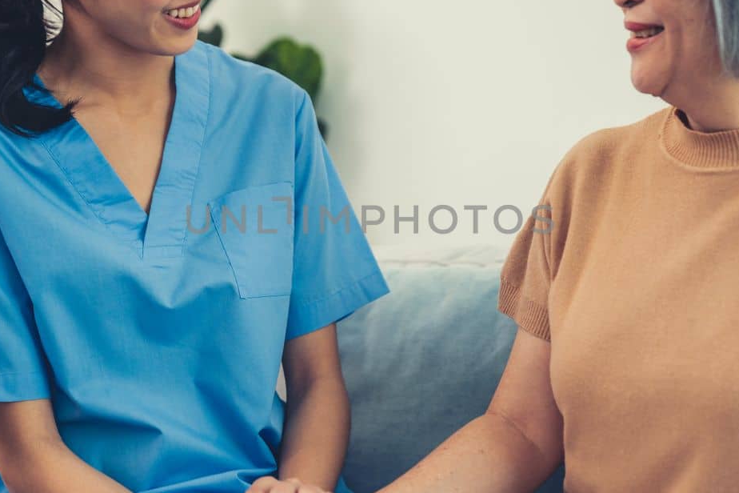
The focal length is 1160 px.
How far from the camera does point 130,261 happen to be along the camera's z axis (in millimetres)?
1157

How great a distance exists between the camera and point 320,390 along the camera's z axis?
4.19 ft

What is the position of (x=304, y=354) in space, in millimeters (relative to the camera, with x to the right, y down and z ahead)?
(-72, 119, 1290)

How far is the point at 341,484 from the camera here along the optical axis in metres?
1.29

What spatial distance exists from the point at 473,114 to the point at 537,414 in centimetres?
144

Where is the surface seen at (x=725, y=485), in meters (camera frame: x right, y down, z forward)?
(0.29, 0.19, 0.95)

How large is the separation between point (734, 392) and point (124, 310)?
0.58 meters

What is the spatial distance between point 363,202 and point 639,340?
5.63ft

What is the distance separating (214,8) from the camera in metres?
2.89

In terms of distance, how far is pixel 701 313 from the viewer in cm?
98

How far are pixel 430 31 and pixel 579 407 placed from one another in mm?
1639

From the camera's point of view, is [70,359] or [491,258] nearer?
[70,359]

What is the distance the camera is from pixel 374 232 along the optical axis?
271cm

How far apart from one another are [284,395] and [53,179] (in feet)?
1.31

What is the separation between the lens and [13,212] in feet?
3.74

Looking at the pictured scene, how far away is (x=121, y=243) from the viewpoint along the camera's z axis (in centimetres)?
117

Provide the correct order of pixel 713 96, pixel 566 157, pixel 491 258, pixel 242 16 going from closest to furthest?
pixel 713 96
pixel 566 157
pixel 491 258
pixel 242 16

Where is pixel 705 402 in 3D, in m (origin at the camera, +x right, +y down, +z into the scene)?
(0.27, 0.13, 0.95)

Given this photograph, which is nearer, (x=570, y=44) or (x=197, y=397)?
(x=197, y=397)

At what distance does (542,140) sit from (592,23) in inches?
10.2

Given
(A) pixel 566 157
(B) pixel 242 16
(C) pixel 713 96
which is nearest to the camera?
(C) pixel 713 96

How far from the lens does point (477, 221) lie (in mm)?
2537
